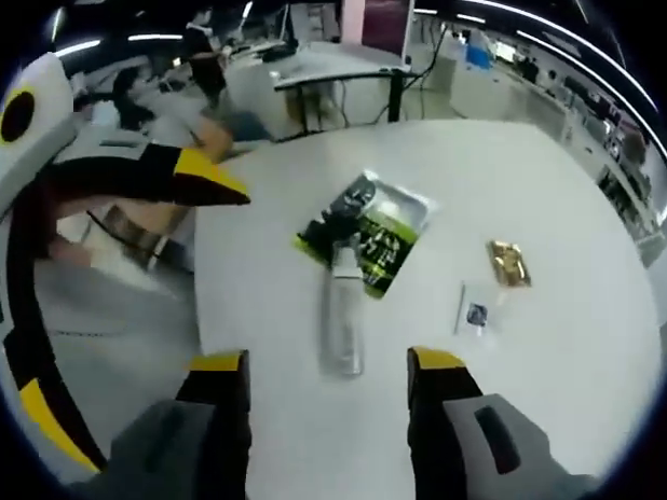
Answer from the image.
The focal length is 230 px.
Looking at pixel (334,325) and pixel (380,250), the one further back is pixel (380,250).
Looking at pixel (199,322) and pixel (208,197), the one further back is pixel (199,322).
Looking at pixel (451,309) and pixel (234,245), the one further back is pixel (234,245).
